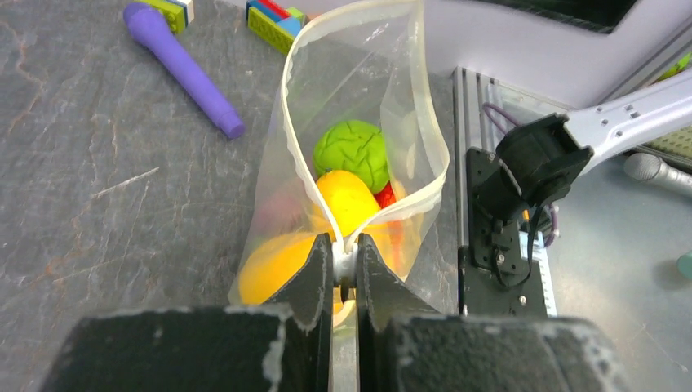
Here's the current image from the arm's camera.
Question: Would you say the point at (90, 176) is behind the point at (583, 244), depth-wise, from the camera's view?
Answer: Nope.

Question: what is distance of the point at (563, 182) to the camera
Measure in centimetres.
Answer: 37.4 cm.

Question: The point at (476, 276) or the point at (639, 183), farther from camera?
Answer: The point at (639, 183).

